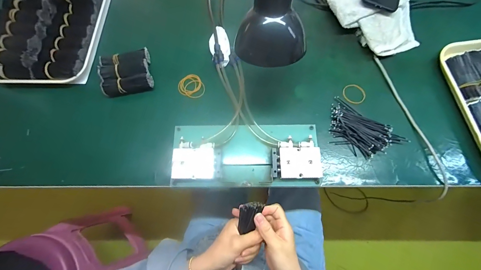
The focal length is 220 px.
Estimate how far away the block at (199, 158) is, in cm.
41.3
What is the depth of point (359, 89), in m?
0.470
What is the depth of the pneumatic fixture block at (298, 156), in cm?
41.5
